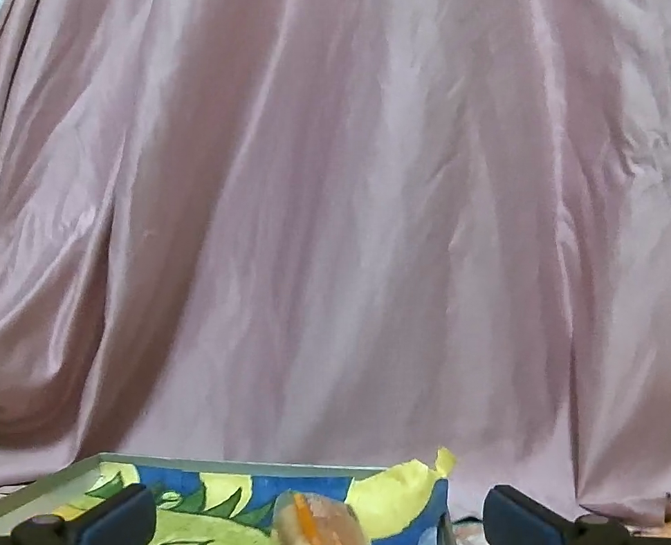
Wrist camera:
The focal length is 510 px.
Now find how far the spot at [388, 245] is from the pink satin sheet at [347, 197].
(a) 0.07 m
(b) 0.02 m
(c) 0.04 m
(d) 0.01 m
Answer:
a
What's the z-distance of the pink satin sheet at [347, 197] from the camera?
(a) 0.24 m
(b) 0.16 m
(c) 0.57 m
(d) 0.37 m
Answer:
c
What's the distance from my viewpoint to the spot at [51, 427]?
(a) 0.51 m
(b) 0.29 m
Answer:
a
